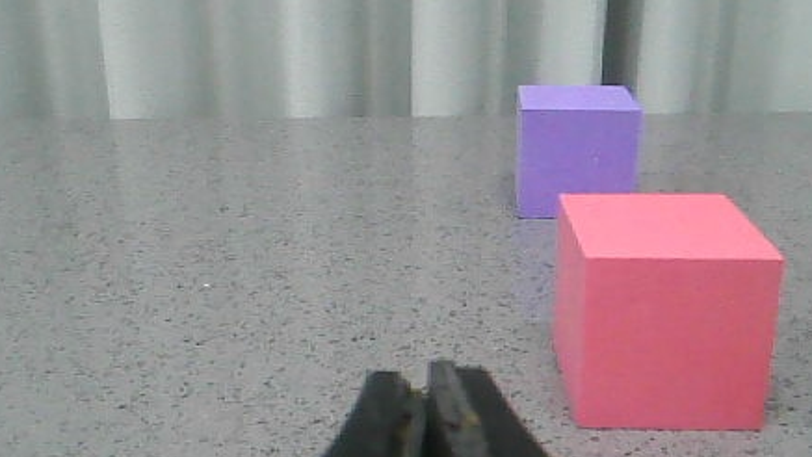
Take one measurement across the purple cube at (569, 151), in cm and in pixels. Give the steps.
Physical size ~ 6.1 cm
Edge pixels: (519, 151), (638, 151)
Apparent size = 638 - 519 = 119 px
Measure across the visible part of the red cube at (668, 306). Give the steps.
Physical size ~ 8.0 cm
Edge pixels: (665, 428), (671, 196)
Apparent size = sqrt((671 - 665)**2 + (428 - 196)**2) = 232 px
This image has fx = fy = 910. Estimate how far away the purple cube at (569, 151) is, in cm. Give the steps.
Depth = focal length * physical size / apparent size = 910 * 6.1 / 119 = 46.6 cm
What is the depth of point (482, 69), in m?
0.711
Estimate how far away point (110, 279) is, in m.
0.413
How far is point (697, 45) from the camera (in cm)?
71.4
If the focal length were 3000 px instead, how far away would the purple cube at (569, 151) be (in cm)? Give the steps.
Depth = focal length * physical size / apparent size = 3000 * 6.1 / 119 = 153.8 cm
